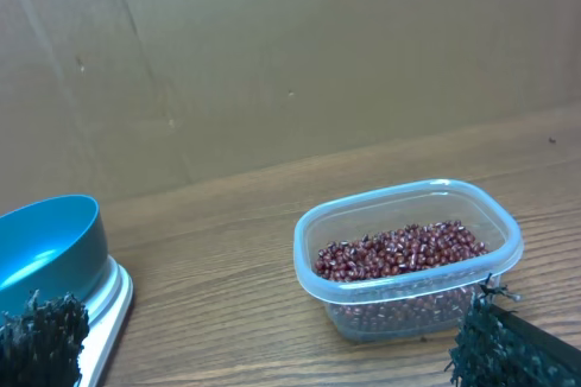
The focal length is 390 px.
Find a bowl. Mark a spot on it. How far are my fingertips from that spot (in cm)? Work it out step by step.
Where the fingertips would meet: pixel (276, 317), depth: about 9.5 cm
Bowl: pixel (418, 300), depth: about 25.9 cm
Forward = object depth - fingertip depth = 25.9 - 9.5 = 16.4 cm
Right of the fingertips: about 9.5 cm
Down from the fingertips: about 4.9 cm
Distance = sqrt(forward^2 + right^2 + down^2) = sqrt(16.4^2 + 9.5^2 + 4.9^2) = 19.6 cm
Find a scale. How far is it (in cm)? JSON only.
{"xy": [107, 302], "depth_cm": 36.3}
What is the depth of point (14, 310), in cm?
30.4
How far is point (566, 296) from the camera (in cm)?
29.1
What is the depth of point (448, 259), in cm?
29.3
